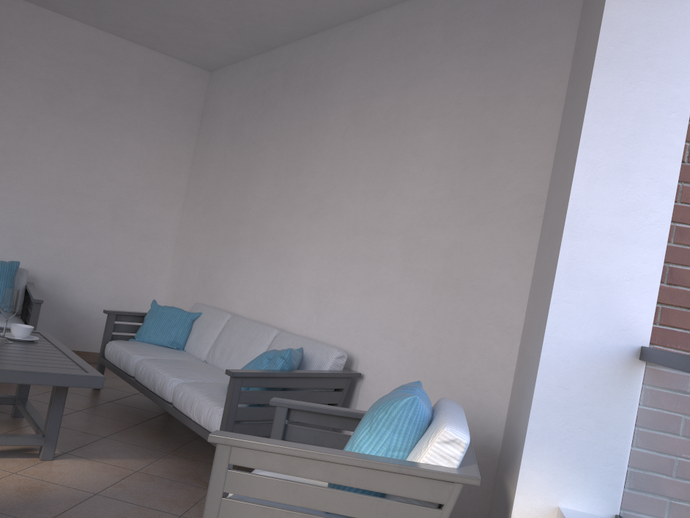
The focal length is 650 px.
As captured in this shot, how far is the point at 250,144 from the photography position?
17.5ft

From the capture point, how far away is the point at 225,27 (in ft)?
16.5

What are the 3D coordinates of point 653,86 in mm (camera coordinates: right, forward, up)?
(1092, 2312, 613)

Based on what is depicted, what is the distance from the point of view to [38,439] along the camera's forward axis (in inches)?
123

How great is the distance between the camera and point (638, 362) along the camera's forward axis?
2.25 m

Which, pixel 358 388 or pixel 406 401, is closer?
pixel 406 401

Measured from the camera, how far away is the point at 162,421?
14.1 feet

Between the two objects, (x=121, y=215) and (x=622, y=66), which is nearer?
(x=622, y=66)

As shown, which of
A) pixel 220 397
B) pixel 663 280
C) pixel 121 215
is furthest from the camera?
pixel 121 215

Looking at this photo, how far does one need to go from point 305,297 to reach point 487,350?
159 centimetres

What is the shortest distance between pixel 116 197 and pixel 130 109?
2.64 feet

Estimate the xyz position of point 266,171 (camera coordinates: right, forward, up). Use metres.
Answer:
(-0.61, 5.04, 0.67)

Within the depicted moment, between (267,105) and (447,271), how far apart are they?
257cm

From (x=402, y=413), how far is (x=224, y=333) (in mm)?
2727

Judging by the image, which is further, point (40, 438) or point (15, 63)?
point (15, 63)

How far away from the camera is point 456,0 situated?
11.9ft

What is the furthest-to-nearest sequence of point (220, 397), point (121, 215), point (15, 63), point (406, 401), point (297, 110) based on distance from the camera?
point (121, 215), point (15, 63), point (297, 110), point (220, 397), point (406, 401)

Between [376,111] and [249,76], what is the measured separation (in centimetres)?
196

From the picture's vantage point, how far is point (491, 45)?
3.36m

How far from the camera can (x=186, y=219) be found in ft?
20.1

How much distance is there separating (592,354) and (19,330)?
9.84ft

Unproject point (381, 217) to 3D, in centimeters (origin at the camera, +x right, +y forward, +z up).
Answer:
(21, 381, 24)

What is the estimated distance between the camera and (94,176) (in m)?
5.73
